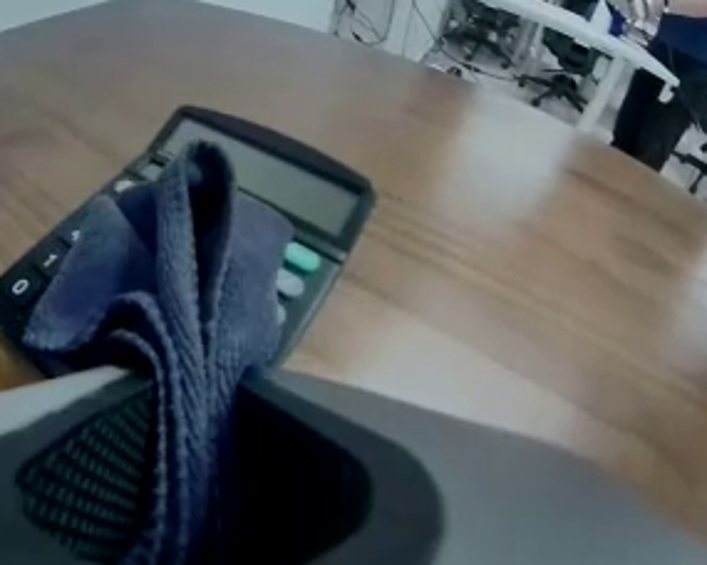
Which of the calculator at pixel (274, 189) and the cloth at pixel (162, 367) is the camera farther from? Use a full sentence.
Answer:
For the calculator at pixel (274, 189) versus the cloth at pixel (162, 367), the deeper object is the calculator.
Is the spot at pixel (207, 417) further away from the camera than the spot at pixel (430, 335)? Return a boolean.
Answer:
false
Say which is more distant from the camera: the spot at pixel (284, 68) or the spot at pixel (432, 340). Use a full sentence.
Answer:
Measured from the camera, the farther of the spot at pixel (284, 68) and the spot at pixel (432, 340) is the spot at pixel (284, 68).
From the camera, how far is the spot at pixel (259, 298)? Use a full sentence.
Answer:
From the viewpoint of this photo, the spot at pixel (259, 298) is 9.4 cm away.
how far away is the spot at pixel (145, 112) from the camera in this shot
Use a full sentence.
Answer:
Seen from the camera, the spot at pixel (145, 112) lies at a depth of 24.3 cm.
